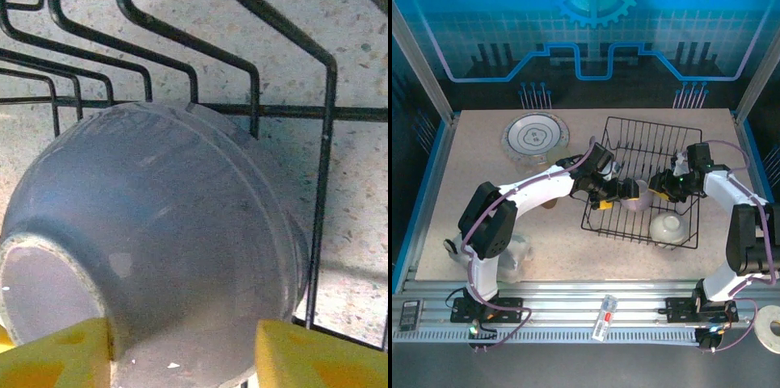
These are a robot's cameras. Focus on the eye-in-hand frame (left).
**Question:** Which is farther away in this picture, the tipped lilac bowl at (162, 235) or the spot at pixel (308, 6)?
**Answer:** spot at pixel (308, 6)

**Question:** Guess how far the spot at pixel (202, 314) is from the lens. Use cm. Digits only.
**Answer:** 10.0

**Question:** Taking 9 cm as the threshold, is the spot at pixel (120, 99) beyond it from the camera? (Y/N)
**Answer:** Y

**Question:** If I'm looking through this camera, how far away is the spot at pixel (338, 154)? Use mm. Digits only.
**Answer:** 141

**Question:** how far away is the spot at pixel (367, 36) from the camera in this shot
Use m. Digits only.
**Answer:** 0.127

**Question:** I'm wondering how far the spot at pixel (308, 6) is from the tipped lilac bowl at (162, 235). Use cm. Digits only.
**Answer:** 10.1

